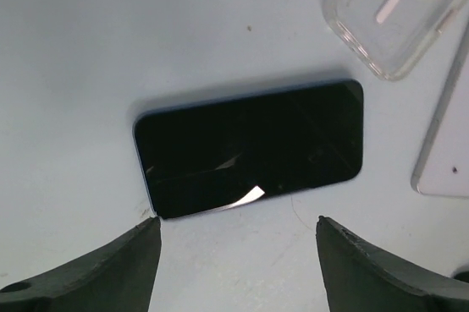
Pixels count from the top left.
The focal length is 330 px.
end effector to the phone case at pixel (388, 21) axial: 0.133 m
the phone case at pixel (388, 21) side relative to gripper (left/right): right
